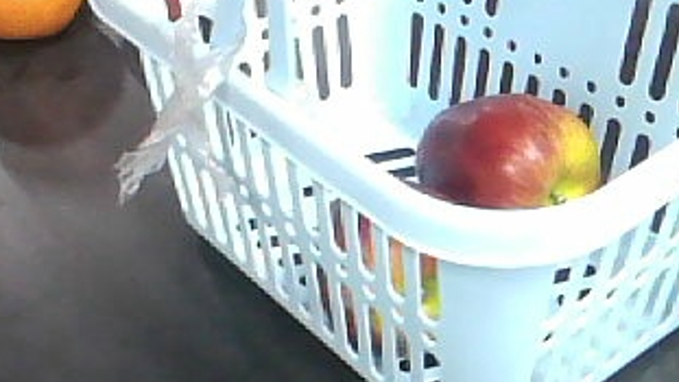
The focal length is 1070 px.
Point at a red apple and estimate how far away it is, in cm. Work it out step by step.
Position in the image: (503, 149)
Endpoints: (418, 150), (599, 150)
Apparent span = 599 - 418 = 181 px
Physical span ~ 8.0 cm
Depth = focal length * physical span / apparent span = 1070 * 8.0 / 181 = 47.3 cm
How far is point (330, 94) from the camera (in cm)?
59.8
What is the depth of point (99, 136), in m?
0.629
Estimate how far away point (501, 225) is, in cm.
32.3
